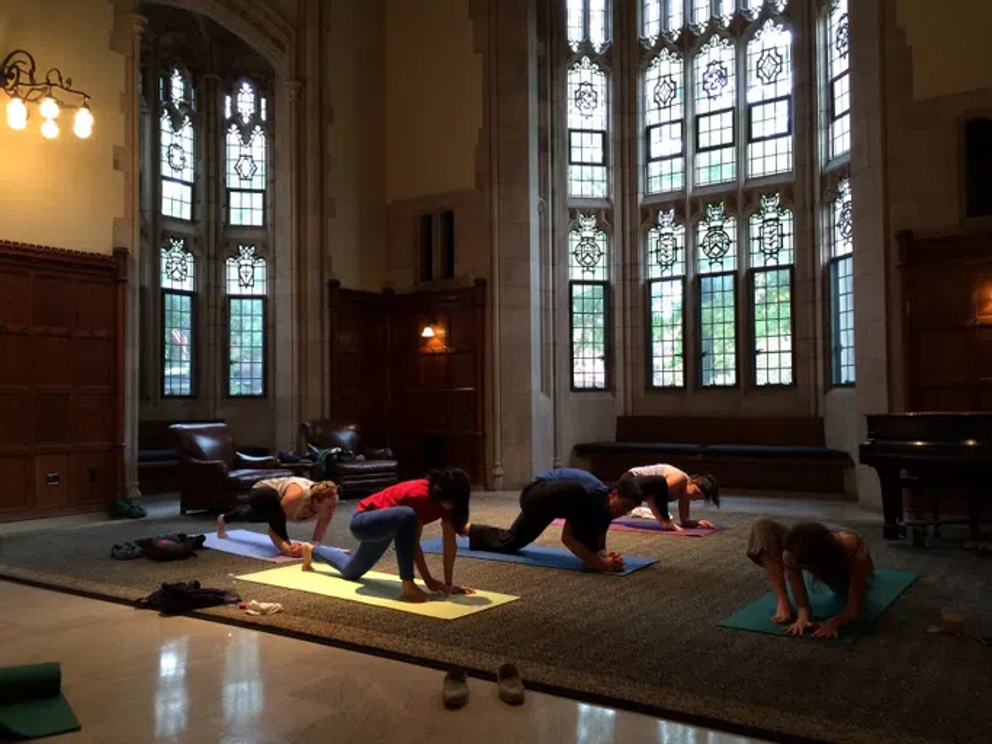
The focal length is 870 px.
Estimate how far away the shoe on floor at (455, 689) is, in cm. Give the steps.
Edges: (455, 668), (455, 710)
Actual size ≈ 16.3 cm
Size in pixels = 710 − 668 = 42 px
Distance = focal length × actual size / size in pixels = 870 × 16.3 / 42 = 337.6 cm
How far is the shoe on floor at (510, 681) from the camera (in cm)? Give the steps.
Edges: (507, 662), (513, 705)
Actual size ≈ 17.4 cm
Size in pixels = √((513 − 507)² + (705 − 662)²) = 43 px
Distance = focal length × actual size / size in pixels = 870 × 17.4 / 43 = 352.0 cm
